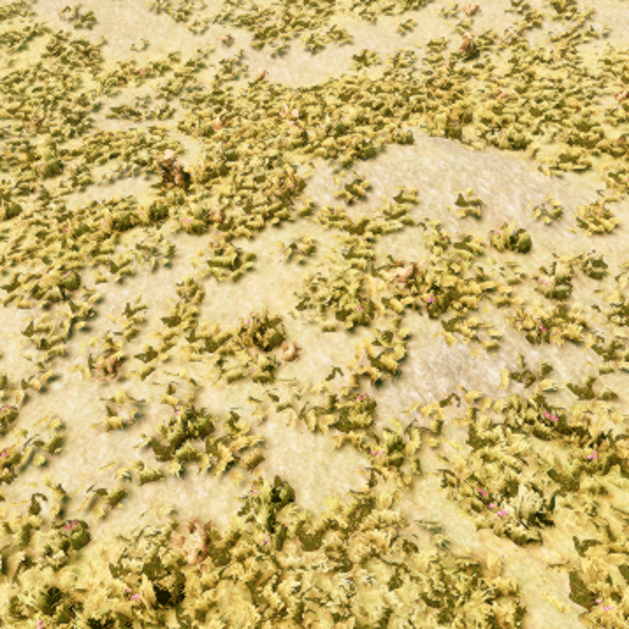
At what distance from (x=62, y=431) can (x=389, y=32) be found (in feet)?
48.2

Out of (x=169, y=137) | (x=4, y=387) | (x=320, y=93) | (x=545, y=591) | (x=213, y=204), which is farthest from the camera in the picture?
(x=320, y=93)

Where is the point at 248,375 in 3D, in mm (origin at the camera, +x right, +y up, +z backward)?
(-983, -863, -8048)

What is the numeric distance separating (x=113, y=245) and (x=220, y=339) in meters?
2.95

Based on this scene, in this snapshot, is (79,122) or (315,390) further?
(79,122)

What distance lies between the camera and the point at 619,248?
10739mm

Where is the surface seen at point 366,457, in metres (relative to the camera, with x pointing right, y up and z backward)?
(0.62, -1.82, -7.34)

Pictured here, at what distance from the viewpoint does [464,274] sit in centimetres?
962

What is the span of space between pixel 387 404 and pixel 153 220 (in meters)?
5.51

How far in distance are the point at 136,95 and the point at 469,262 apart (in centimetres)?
1078

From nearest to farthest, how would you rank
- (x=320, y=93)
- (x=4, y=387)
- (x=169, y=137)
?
(x=4, y=387), (x=169, y=137), (x=320, y=93)

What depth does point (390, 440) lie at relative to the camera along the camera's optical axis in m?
7.23

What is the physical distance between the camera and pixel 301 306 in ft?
28.9

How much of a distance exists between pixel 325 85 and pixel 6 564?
13297 mm

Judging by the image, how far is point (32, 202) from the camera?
11350 mm

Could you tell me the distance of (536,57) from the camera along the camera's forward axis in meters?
15.7

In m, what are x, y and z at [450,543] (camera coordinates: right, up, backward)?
(1.45, -2.51, -6.44)

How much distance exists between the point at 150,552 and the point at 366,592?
2381 mm

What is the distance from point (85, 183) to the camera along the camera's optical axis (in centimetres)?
1145

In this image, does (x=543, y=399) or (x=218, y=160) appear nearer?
(x=543, y=399)

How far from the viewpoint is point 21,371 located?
8043 millimetres

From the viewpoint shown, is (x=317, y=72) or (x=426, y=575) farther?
(x=317, y=72)

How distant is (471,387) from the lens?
26.7ft
